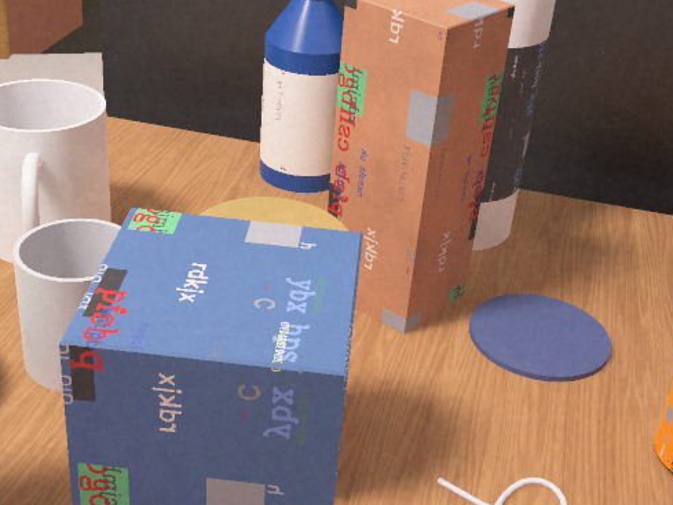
Tell me which of the point at column 125, row 39 and the coaster near column 540, row 337 sits nearer to the lens. Tell me briefly.
Answer:
The coaster near column 540, row 337 is closest.
Estimate the camera's range to the box near column 414, row 138. Tell me briefly.
Answer:
Close to 57.8 centimetres.
Of the point at column 390, row 315 and the point at column 198, row 119, which is a longer way from the camera? Tell me briefly.
Answer:
The point at column 198, row 119 is more distant.
How far is the point at column 403, row 281 from me, looking through this camera? Tell me briefly.
Answer:
Around 62.4 centimetres.
What distance is the point at column 485, row 150 from the camera at? Tell me briefly.
Answer:
I'd say 62.6 centimetres.
